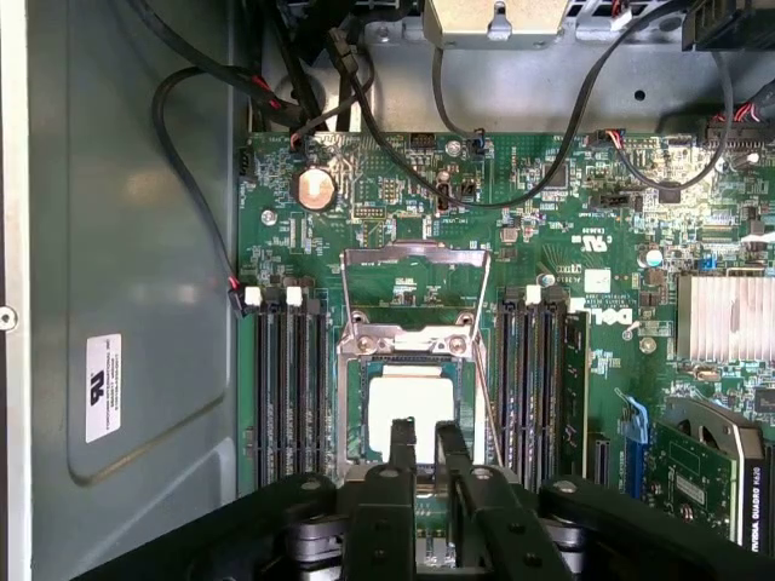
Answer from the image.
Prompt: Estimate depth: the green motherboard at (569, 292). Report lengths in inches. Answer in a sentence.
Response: The z-distance from the camera to the green motherboard at (569, 292) is 9.5 inches.

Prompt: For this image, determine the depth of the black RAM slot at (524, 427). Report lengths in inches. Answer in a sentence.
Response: Measured from the camera, the black RAM slot at (524, 427) is 9.5 inches away.

